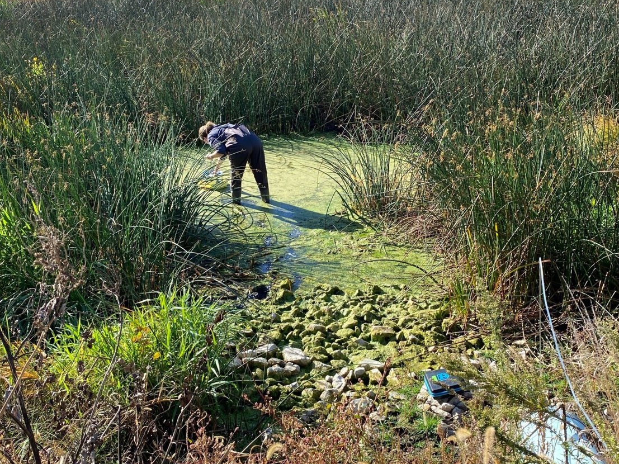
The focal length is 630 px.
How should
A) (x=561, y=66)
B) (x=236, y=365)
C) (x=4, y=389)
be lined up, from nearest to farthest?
(x=4, y=389)
(x=236, y=365)
(x=561, y=66)

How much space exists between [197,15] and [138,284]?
7.29 meters

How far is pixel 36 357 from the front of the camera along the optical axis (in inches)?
97.6

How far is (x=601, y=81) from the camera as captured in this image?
5.81 metres

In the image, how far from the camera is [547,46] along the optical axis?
250 inches

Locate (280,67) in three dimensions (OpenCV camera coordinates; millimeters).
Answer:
(-327, -1826, 7040)

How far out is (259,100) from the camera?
6.86 meters

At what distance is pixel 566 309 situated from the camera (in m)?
3.21

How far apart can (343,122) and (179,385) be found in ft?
15.8

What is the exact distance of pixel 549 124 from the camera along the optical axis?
11.8 feet

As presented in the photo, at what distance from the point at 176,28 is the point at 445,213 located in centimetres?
575

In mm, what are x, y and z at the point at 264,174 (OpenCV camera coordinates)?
(-365, -465, 5123)

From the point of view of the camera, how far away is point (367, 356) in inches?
128

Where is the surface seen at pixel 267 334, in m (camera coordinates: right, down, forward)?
(-0.23, 0.55, 3.42)

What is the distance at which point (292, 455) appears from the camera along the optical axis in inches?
82.0

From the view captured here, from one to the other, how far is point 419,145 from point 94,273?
2.53 metres

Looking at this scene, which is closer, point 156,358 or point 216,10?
point 156,358

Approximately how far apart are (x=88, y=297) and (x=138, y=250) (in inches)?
15.8

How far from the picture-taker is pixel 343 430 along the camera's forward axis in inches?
88.5

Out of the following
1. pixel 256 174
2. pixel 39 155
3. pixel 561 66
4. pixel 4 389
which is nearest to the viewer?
pixel 4 389

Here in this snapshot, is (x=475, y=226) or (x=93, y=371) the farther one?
(x=475, y=226)

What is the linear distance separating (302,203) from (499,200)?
211 centimetres

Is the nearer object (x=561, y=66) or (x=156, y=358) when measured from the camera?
(x=156, y=358)
